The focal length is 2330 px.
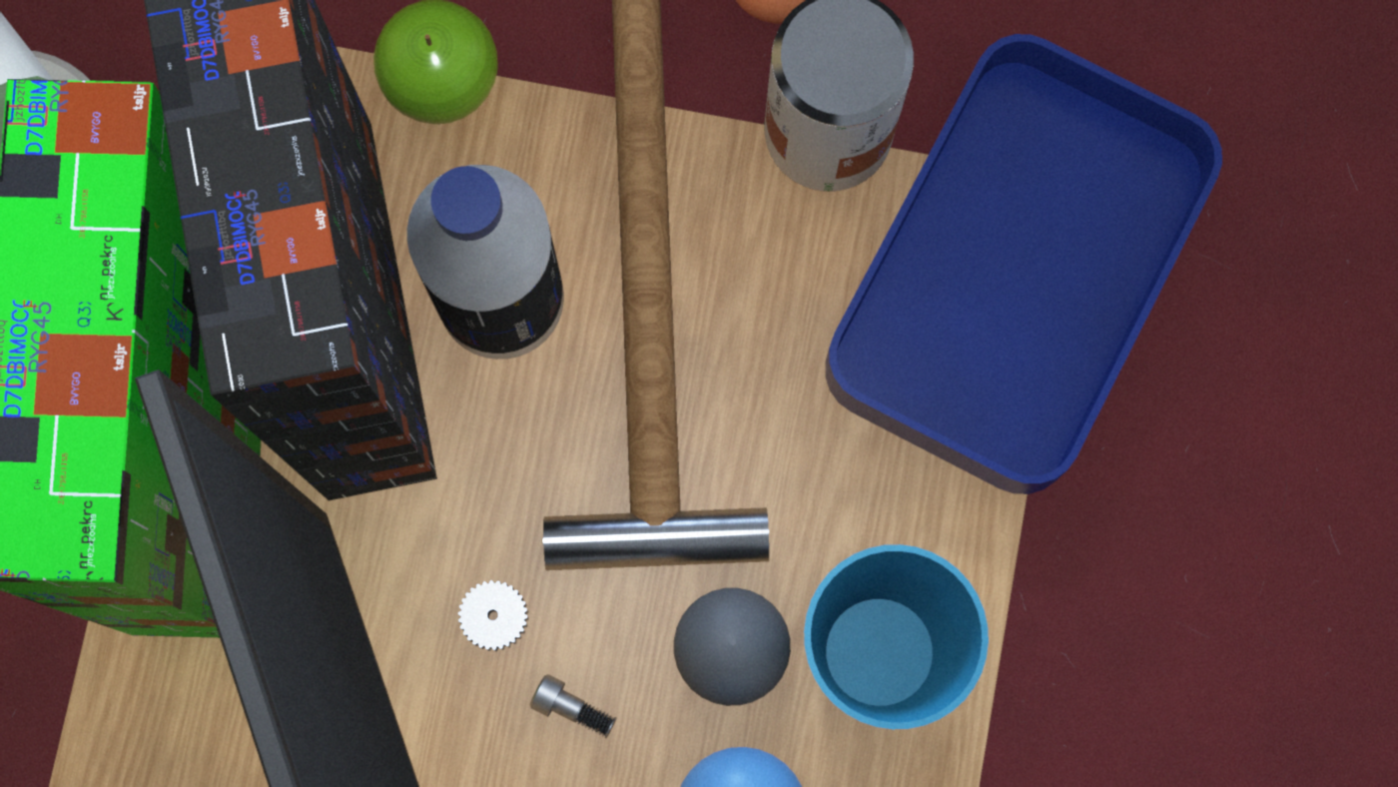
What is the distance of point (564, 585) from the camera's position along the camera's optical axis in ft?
3.81

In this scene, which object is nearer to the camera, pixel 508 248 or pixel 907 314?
pixel 508 248

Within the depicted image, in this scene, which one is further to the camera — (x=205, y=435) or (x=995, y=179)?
(x=995, y=179)

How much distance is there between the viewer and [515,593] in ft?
3.76

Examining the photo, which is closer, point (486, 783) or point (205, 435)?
point (205, 435)

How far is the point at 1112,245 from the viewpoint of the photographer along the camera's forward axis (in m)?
1.19

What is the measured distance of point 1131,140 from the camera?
120.0 centimetres

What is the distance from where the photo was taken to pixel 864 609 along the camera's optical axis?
1.15 meters

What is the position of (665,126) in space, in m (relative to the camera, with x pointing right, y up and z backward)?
(-0.017, 0.138, -1.204)

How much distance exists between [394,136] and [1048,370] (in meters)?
0.35

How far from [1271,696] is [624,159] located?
1.372 ft

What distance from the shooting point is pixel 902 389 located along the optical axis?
3.858ft

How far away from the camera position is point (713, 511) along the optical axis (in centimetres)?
114.7

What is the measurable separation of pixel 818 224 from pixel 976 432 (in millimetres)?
134

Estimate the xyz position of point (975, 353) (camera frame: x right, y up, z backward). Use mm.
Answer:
(140, 20, -1179)

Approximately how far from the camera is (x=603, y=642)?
115.5 centimetres

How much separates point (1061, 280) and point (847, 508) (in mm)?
161
